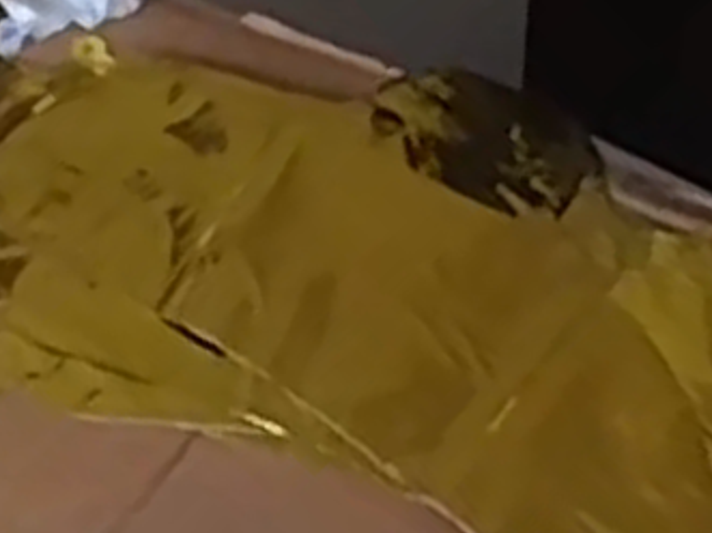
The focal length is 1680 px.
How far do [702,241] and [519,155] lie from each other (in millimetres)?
82

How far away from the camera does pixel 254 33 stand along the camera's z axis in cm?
74.6

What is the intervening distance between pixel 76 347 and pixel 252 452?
0.275 ft

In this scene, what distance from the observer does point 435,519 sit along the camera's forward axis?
0.57 metres

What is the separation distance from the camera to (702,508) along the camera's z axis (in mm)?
579

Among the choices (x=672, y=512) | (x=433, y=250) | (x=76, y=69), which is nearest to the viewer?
(x=672, y=512)

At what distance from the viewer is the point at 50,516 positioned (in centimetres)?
56.6

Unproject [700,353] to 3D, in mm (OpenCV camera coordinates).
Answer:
(127, 32, 621)

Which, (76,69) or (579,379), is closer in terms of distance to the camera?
(579,379)

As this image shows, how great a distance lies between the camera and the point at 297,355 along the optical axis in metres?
0.61

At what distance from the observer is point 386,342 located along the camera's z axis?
24.18 inches

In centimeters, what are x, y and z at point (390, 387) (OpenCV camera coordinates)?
(1.2, 4.3, 60.1)

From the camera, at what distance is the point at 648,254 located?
25.71 inches

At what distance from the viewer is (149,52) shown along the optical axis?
74.2cm

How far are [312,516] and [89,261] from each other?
0.15 m

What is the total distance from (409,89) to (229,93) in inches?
3.07

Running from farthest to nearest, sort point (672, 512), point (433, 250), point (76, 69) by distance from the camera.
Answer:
point (76, 69) → point (433, 250) → point (672, 512)

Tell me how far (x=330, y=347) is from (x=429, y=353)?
3.6 centimetres

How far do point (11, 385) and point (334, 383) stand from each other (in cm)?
11.8

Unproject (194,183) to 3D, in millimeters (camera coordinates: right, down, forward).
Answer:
(-65, -33, 677)

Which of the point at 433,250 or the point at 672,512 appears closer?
the point at 672,512

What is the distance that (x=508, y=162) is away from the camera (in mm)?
688
